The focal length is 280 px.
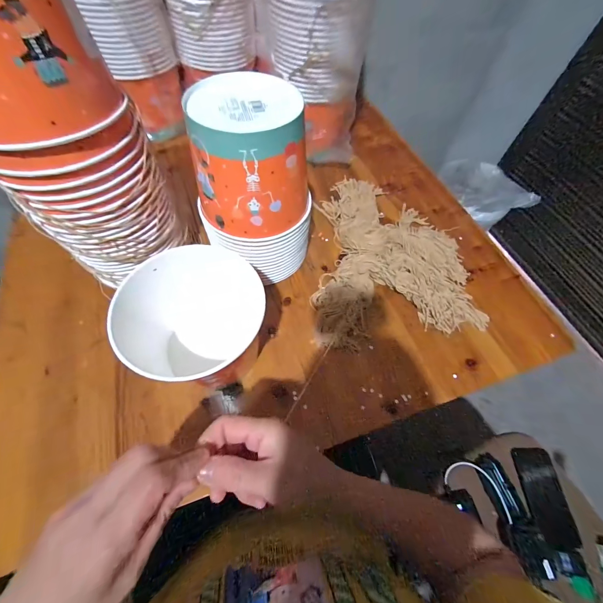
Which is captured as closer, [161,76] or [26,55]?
[26,55]

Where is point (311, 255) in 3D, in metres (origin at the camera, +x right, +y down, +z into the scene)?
(0.019, -0.084, 0.517)

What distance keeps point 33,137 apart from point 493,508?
35.97 inches

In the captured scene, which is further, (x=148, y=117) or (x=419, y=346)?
(x=148, y=117)

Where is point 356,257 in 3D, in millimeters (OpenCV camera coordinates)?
(97, -77, 497)

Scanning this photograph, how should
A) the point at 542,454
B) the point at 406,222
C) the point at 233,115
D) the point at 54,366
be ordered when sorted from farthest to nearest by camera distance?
the point at 542,454, the point at 406,222, the point at 54,366, the point at 233,115

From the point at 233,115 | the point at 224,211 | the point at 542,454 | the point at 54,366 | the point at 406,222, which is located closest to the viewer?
the point at 233,115

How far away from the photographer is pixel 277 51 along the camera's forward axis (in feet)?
1.58

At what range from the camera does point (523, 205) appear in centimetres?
101.3

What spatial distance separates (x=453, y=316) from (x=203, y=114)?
44.2 centimetres

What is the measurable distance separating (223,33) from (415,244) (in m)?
0.53

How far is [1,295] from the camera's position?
0.43 metres

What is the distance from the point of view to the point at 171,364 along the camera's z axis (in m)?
0.40

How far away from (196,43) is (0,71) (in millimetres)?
435

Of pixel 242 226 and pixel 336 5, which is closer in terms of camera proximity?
pixel 242 226

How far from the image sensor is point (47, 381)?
0.39 m

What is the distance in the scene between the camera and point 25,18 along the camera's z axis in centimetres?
21.7

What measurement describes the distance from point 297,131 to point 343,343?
285 mm

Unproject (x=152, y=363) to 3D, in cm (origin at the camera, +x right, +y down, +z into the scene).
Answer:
(-19.7, 8.2, 37.4)

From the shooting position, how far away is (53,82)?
9.63 inches

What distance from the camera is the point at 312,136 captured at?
55.4cm

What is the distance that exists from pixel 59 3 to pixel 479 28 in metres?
1.21

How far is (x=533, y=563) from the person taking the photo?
530mm
